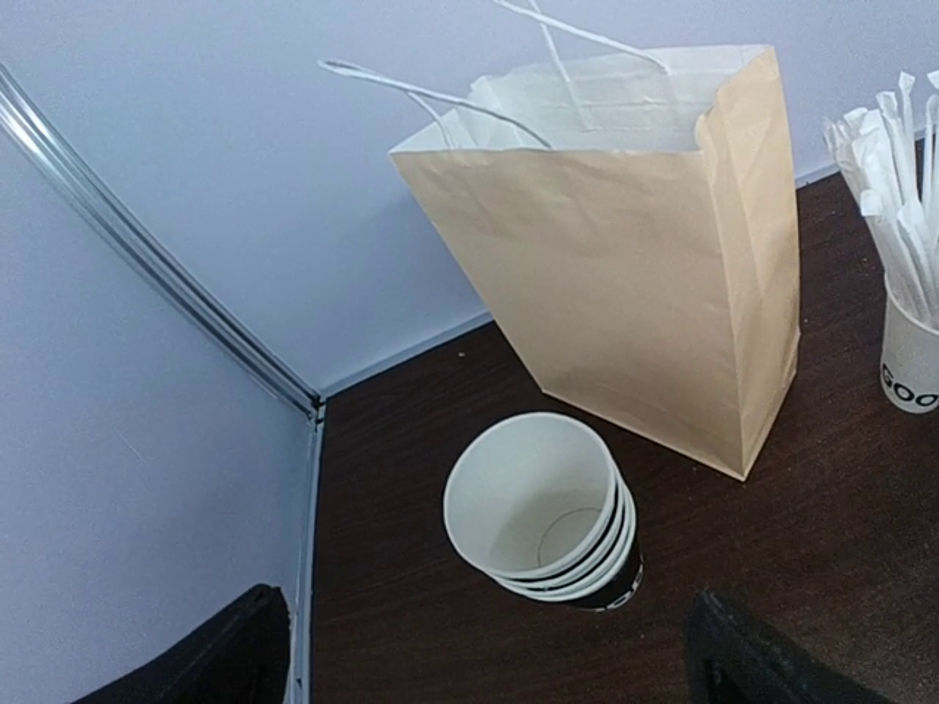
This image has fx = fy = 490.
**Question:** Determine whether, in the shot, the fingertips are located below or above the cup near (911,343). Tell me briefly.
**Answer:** In the shot, the fingertips are below the cup near (911,343).

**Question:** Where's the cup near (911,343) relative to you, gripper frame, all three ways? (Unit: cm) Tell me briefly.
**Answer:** Move 27.8 cm to the right, 0.2 cm up and 16.3 cm forward.

